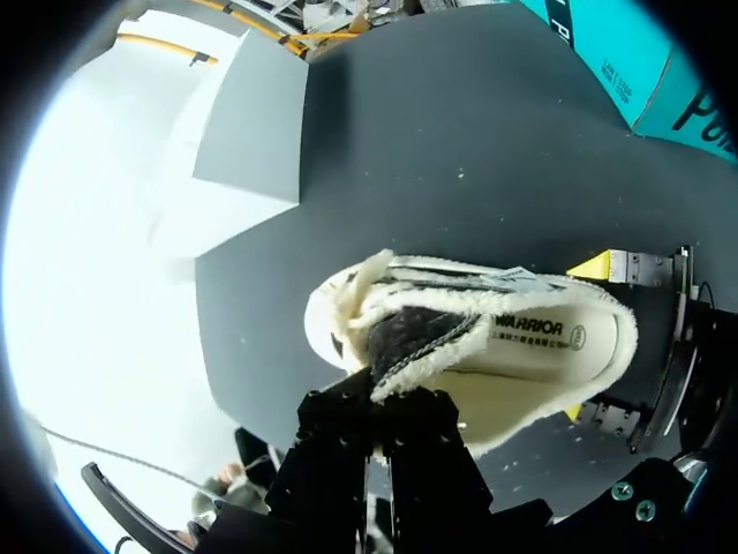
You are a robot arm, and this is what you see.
From where the picture was taken, the printed insole at [542, 339] is about one hundred thirty-eight millimetres away.
A straight line from the spot at pixel [437, 438] to the printed insole at [542, 339] would be one hundred nineteen millimetres long.
From the viewpoint, the black table at [461, 139] is farther than the spot at pixel [400, 409] by approximately one hundred three millimetres.
In this image, the depth of the white box at [248, 128] is roughly two hundred five millimetres.
Measured from the camera, the spot at pixel [264, 472] is eight hundred ninety-eight millimetres away.
The spot at pixel [423, 100] sits one hundred ninety-eight millimetres from the camera.
Measured in 3D, the distance from the black table at [461, 139] to the white box at [248, 128] is two hundred twenty-five millimetres.
Of the spot at pixel [302, 391] and the spot at pixel [544, 436], the more distant from the viewpoint is the spot at pixel [302, 391].
